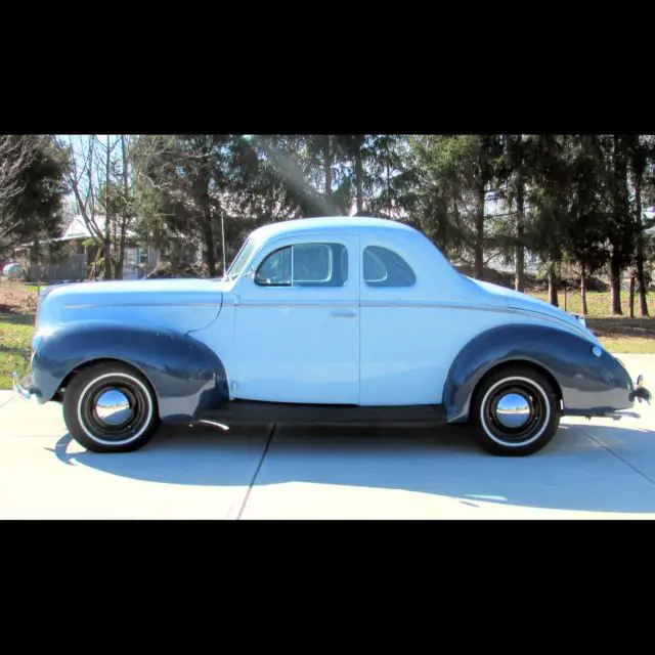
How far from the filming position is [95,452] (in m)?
5.69

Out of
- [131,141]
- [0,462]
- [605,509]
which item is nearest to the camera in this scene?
[605,509]

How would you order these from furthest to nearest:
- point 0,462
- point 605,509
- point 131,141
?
point 131,141 > point 0,462 > point 605,509

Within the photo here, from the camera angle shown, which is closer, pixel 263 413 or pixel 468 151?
pixel 263 413

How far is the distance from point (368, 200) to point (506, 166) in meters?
3.08

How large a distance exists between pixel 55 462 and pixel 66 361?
2.60 feet

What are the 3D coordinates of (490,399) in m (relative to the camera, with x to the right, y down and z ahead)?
(1.34, 0.59, 5.70)

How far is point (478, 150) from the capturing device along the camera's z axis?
49.2 ft

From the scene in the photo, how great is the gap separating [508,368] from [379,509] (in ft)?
5.98

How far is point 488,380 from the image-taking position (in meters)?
5.66

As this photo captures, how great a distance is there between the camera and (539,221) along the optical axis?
50.0 feet

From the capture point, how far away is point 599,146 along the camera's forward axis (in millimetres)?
15594

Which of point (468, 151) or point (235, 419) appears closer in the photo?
point (235, 419)

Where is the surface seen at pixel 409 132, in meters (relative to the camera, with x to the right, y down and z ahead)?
(0.60, -1.43, 5.10)

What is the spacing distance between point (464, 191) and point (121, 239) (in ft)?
25.3

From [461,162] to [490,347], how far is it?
10288 mm

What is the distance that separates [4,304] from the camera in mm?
18609

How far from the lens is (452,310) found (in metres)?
5.77

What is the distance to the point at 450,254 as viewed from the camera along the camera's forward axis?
1585 cm

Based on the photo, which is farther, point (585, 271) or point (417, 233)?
point (585, 271)

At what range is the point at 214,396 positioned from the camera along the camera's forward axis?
563 cm

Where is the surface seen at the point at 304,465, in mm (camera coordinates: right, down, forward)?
(-182, 1088, 5496)

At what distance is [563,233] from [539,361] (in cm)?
1051
